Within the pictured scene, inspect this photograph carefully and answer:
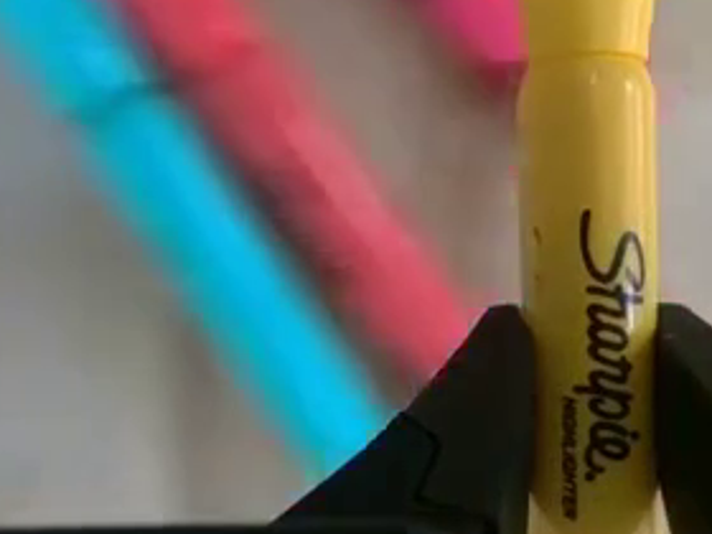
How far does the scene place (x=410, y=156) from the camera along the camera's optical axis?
0.558ft

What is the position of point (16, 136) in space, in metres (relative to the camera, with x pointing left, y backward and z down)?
(0.059, -0.160, -0.024)

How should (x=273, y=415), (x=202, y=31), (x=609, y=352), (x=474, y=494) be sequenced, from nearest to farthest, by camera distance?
(x=474, y=494) < (x=609, y=352) < (x=202, y=31) < (x=273, y=415)

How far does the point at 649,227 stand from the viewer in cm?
8.9

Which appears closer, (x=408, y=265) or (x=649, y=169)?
(x=649, y=169)

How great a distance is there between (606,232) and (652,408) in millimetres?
21

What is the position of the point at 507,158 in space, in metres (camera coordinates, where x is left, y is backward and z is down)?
(-0.032, -0.173, -0.023)

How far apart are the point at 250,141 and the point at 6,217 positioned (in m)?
0.04

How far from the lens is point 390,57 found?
0.545 feet

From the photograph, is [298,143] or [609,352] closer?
[609,352]

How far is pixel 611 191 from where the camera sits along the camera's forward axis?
8.6cm

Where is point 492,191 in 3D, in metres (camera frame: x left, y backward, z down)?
(-0.029, -0.174, -0.016)

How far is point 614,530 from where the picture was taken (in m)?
0.09

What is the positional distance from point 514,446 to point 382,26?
11.5cm

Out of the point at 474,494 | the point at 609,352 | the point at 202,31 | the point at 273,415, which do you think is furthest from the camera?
the point at 273,415

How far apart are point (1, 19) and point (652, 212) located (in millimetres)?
117

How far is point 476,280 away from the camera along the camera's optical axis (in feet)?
0.58

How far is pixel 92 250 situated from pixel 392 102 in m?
0.06

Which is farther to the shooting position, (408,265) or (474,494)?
(408,265)

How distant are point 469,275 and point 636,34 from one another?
9.4 cm

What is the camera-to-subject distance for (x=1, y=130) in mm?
159

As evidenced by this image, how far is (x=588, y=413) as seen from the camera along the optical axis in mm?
88

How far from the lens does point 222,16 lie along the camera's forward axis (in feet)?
0.50
